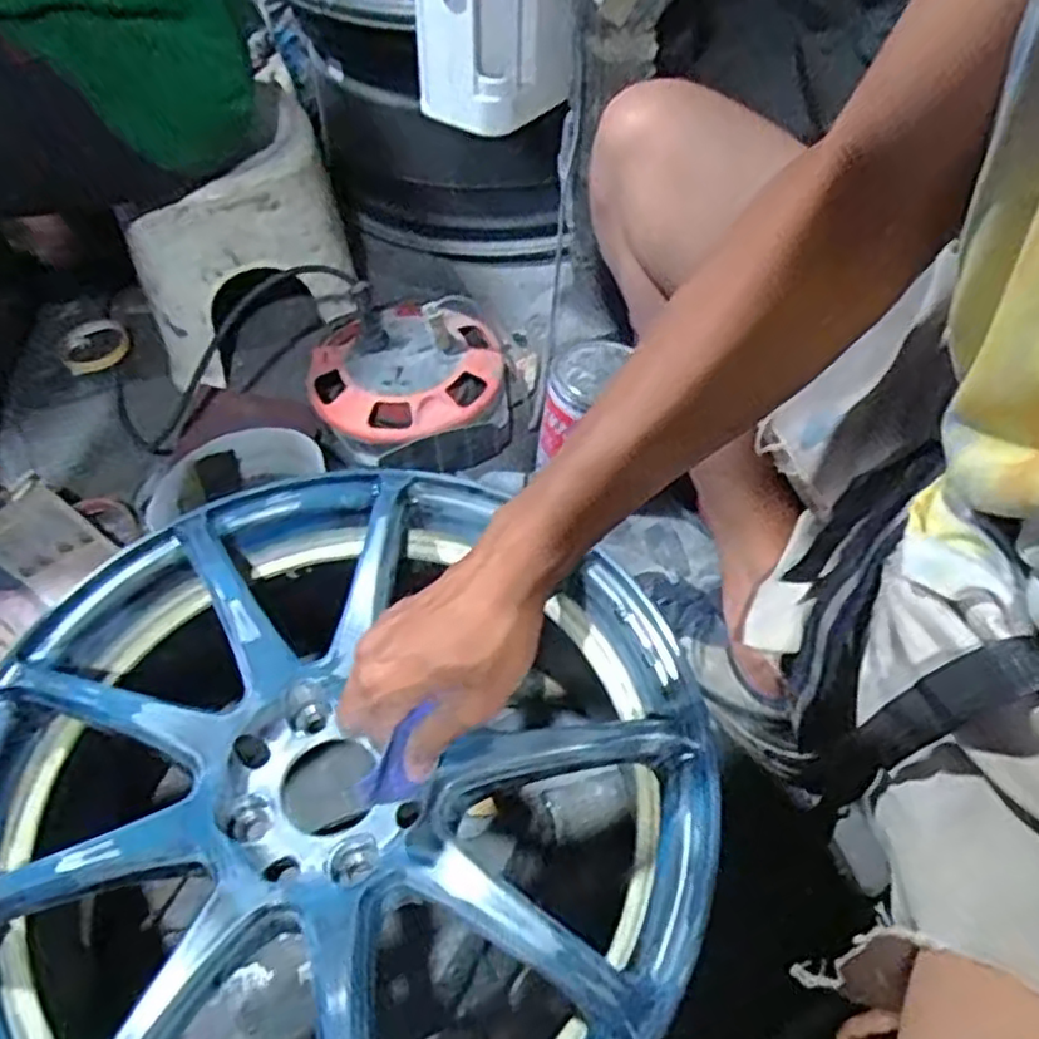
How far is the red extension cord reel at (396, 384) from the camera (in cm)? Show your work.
Opposite edges: (305, 384), (510, 385)
Real span ≈ 21.9 cm
Span in the image = sqrt((510 - 305)^2 + (385 - 384)^2) = 205 px
Focal length ≈ 810 px
Depth = focal length * real span / span in the image = 810 * 21.9 / 205 = 86.5 cm
